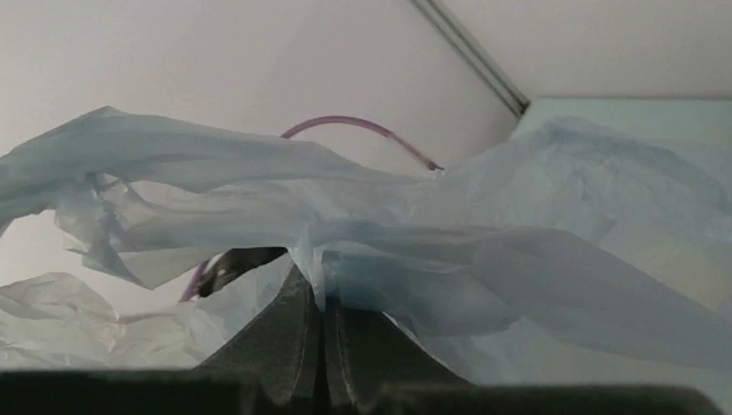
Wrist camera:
1. From the camera's point of view, how much farther is the point at [427, 144] than the point at [28, 75] (millimeters)? No need to be exact. Write numbers in words.
three hundred sixty-three millimetres
2. Work out how far the point at [15, 115] is from the camera's viewpoint. Measure in millimeters. No need to be exact. Write numbers in words.
seven hundred twenty-nine millimetres
3. How far does the camera sit from the point at [567, 35] (millimeters)? No need to be exact. Write numbers in words.
nine hundred two millimetres
4. Calculate the distance from the point at [15, 115] to the point at [439, 130]. Measure in millimeters. No need to be exact. Write numbers in words.
seven hundred fourteen millimetres
5. Give an estimate of the distance between the point at [352, 105] and the point at [567, 35]. Measure in millimeters. No need to be exact. Write numbers in words.
three hundred sixty-two millimetres
6. At what distance from the camera does the point at [118, 99] appear (millimeters)? No need to be exact. Write numbers in words.
seven hundred ninety-three millimetres
